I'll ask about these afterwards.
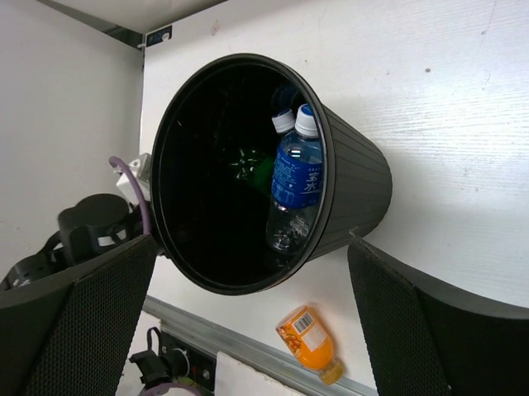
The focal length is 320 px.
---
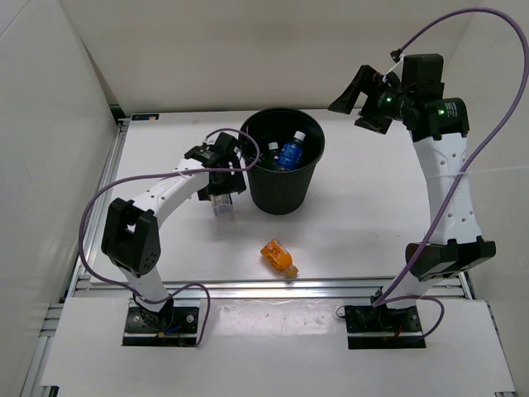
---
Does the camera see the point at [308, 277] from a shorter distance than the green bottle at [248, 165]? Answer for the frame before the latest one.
No
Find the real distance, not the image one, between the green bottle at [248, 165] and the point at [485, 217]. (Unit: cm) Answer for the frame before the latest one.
About 32.0 cm
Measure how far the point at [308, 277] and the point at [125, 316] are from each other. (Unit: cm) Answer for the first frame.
About 47.5 cm
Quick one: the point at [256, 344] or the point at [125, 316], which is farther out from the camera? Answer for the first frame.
The point at [256, 344]
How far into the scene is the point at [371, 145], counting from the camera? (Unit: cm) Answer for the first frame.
About 43.5 cm
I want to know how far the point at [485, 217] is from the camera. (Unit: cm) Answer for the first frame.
About 41.1 cm
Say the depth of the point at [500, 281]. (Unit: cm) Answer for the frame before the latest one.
About 40.0 cm
